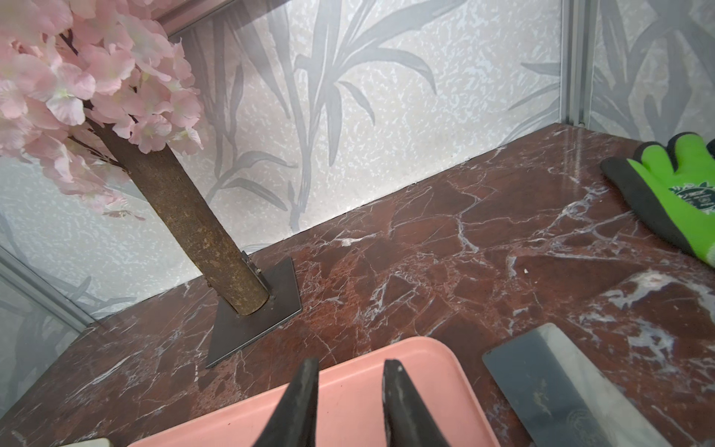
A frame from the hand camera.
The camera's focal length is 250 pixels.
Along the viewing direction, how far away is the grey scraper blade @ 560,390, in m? Approximately 0.173 meters.
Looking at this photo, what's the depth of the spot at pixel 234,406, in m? About 0.259 meters.
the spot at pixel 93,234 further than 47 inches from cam No.
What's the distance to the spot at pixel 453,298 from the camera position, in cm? Around 27.2 centimeters.
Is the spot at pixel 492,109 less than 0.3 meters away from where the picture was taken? No.
